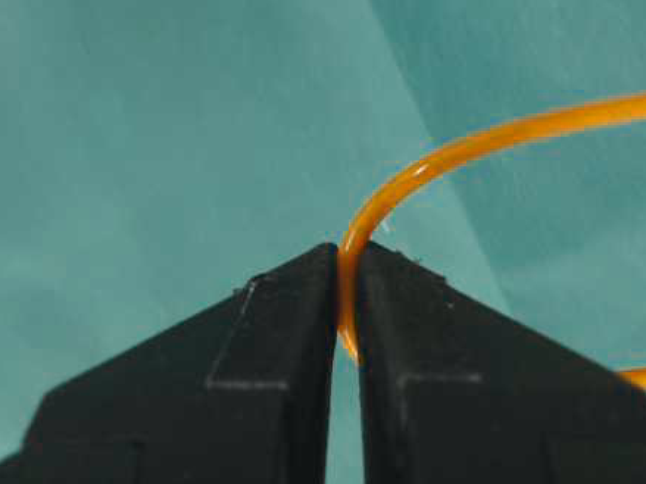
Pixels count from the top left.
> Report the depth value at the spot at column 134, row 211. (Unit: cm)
Approx. 30.0 cm
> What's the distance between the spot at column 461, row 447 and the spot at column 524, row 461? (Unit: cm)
Approx. 0.5 cm
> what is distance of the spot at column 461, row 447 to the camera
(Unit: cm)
Approx. 7.5 cm
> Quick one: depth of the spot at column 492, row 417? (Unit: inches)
Approx. 3.1 in
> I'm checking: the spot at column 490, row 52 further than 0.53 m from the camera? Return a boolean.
False
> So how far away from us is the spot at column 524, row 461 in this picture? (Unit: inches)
Approx. 2.9 in
